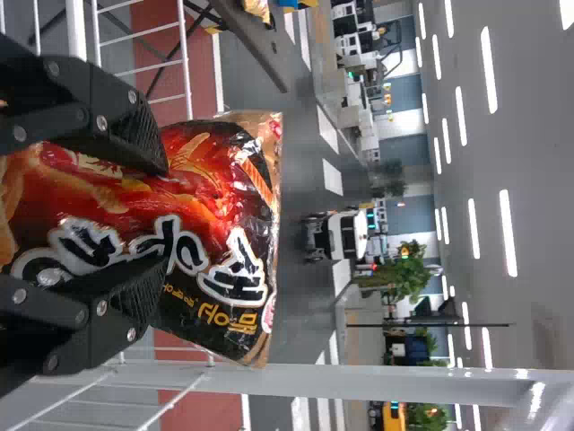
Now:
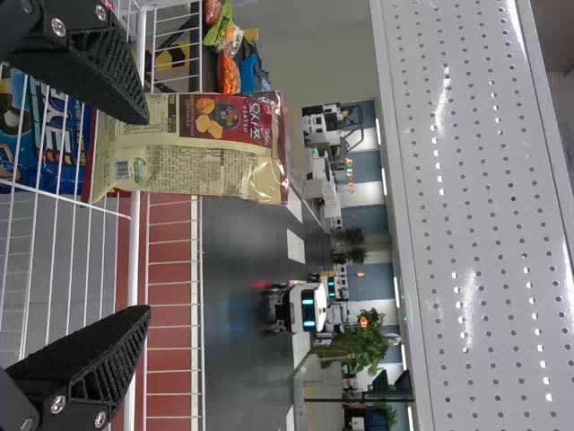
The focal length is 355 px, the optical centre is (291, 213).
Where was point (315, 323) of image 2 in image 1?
[355, 250]
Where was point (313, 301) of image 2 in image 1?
[353, 227]
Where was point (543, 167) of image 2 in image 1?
out of view
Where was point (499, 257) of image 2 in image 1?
out of view
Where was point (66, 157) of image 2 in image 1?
out of view
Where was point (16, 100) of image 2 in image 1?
out of view
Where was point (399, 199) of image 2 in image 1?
out of view
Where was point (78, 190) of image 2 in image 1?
out of view
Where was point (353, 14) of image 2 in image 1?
out of view
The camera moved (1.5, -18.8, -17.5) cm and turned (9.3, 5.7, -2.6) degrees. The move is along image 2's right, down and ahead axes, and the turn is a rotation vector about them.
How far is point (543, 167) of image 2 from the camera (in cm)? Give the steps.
Match in image 1: out of view, so can't triangulate
Depth by eye ≈ 40.7 cm
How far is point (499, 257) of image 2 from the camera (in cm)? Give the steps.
Match in image 1: out of view, so can't triangulate
Depth by eye ≈ 40.0 cm
